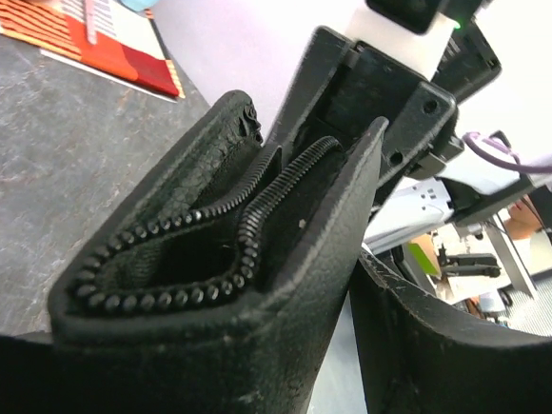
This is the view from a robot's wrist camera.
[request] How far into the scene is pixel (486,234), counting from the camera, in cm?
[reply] 105.9 centimeters
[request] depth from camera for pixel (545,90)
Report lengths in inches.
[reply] 27.1 inches
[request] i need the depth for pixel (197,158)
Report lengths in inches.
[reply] 3.3 inches
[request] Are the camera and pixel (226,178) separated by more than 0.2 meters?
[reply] No
